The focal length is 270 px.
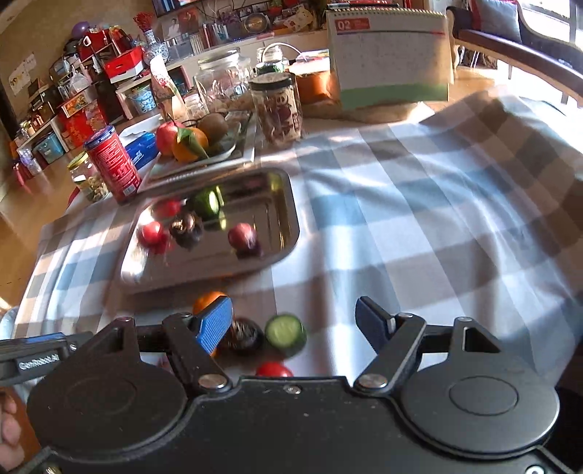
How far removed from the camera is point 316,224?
338mm

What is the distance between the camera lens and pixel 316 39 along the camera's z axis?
1851 millimetres

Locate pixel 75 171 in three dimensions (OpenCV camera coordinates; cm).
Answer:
(-48.2, -14.6, 44.5)

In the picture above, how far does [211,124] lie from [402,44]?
40.5 centimetres

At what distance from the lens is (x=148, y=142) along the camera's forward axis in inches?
21.99

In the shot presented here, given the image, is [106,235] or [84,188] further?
[84,188]

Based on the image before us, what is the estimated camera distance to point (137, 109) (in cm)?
208.8

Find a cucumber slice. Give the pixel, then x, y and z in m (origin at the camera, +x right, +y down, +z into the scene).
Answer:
(285,333), at (-0.007, 0.083, 0.226)

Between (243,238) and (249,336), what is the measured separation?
0.12 meters

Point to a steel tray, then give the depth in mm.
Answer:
(288,197), 338 mm

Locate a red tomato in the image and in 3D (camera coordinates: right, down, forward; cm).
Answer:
[151, 232], at (-20.8, -0.7, 36.1)

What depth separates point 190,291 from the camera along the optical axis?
0.31 metres

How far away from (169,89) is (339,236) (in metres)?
0.55

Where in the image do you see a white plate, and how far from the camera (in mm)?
[228,146], 476 mm

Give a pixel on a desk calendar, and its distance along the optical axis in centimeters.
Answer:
(390, 58), 40.9 centimeters

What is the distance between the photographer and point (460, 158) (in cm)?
38.5

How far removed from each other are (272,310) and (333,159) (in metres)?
0.27

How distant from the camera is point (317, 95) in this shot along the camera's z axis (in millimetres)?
530

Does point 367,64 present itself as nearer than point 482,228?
No

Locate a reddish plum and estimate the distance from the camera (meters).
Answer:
(241, 235), 0.313 meters

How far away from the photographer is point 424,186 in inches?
13.91

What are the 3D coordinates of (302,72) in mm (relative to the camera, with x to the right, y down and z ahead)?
(19, -353, 505)

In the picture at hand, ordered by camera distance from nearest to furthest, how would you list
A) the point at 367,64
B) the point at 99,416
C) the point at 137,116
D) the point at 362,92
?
1. the point at 99,416
2. the point at 367,64
3. the point at 362,92
4. the point at 137,116
